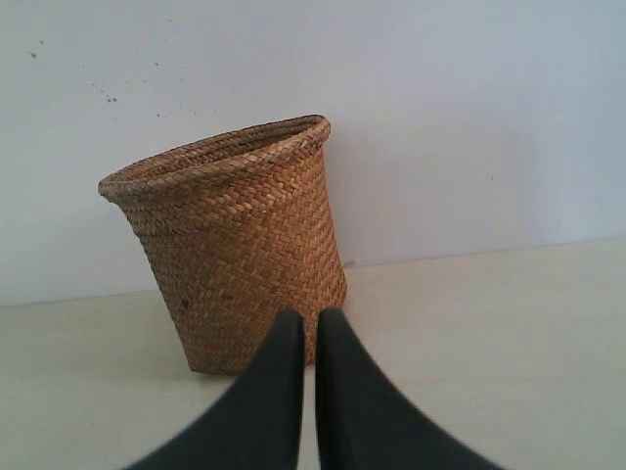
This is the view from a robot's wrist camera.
What's the distance from my viewpoint to the wicker basket @ [227, 211]?
I'd estimate 44.2 cm.
Should the end effector go left or right so it's aligned with the wicker basket @ [227, 211]?
The answer is left.
